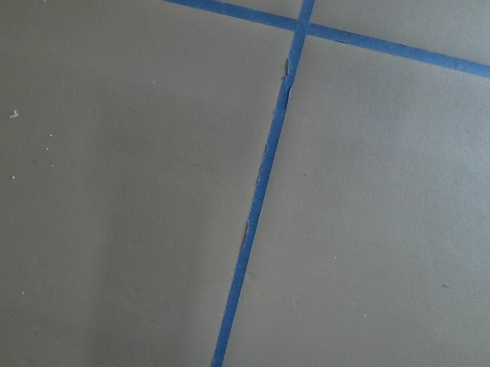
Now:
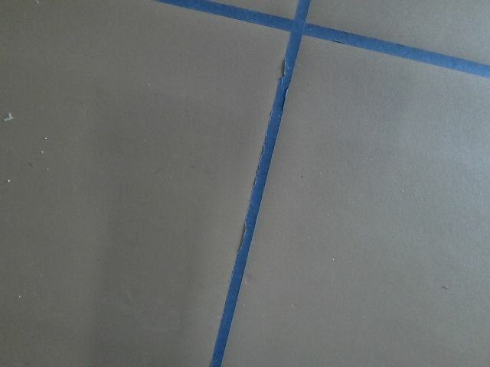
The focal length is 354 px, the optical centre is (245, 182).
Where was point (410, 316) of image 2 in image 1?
[411, 314]
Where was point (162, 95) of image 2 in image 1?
[167, 93]
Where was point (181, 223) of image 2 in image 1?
[184, 220]
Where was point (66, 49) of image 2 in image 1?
[72, 47]
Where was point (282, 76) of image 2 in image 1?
[285, 75]
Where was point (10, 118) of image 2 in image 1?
[15, 115]
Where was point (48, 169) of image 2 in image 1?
[53, 166]
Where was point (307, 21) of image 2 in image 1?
[311, 20]
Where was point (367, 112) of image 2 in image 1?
[369, 111]
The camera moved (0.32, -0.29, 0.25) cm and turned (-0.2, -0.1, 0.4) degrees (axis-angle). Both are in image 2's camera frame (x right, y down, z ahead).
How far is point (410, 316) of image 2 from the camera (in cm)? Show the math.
In image 1: (411, 314)
Lens distortion: small
Corrected for the turn = (411, 314) rotated by (0.2, 0.1, -0.4) degrees = (412, 312)
Disparity in y = 312 - 316 = -4 px, too small to triangulate
Depth ≈ 32.4 cm
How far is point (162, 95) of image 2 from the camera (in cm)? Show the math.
In image 1: (167, 93)
Lens distortion: small
Corrected for the turn = (167, 93) rotated by (0.2, 0.1, -0.4) degrees = (167, 92)
Disparity in x = 167 - 162 = 5 px, too small to triangulate
Depth ≈ 31.1 cm
